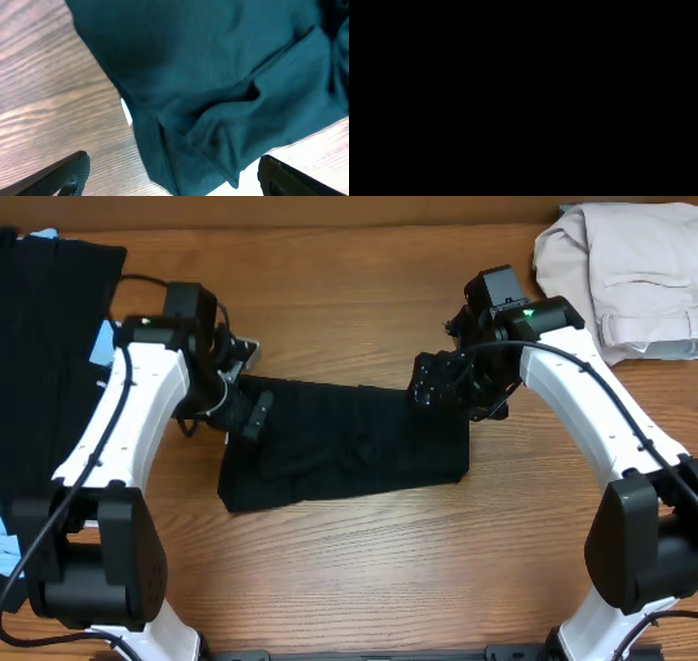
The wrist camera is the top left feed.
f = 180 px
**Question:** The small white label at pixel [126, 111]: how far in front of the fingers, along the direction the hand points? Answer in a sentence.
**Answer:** The gripper's remaining advance to be level with the small white label at pixel [126, 111] is 8.4 centimeters.

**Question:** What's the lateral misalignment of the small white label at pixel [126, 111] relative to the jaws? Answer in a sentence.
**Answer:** The lateral offset of the small white label at pixel [126, 111] from the gripper fingertips is 4.8 centimeters to the left.

